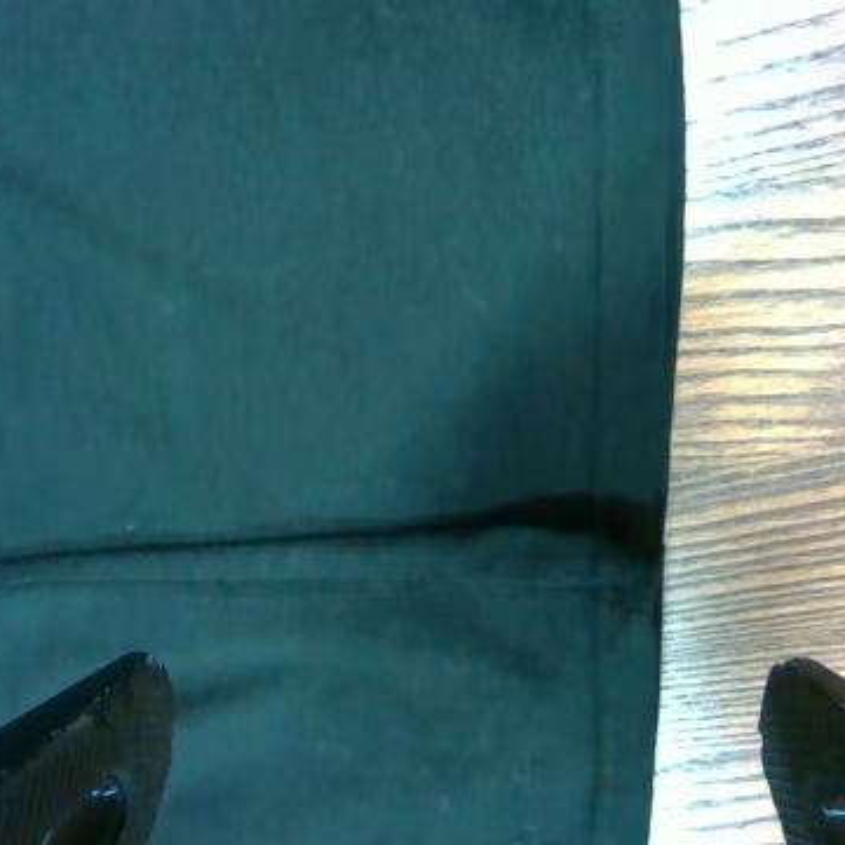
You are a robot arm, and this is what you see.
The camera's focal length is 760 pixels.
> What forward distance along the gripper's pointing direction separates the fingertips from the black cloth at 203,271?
Roughly 13.7 centimetres ahead of the tips.
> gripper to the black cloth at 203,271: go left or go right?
From what I can see, left.
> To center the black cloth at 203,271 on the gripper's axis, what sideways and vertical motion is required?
It's 7.4 centimetres left and 2.1 centimetres up in the gripper's frame.
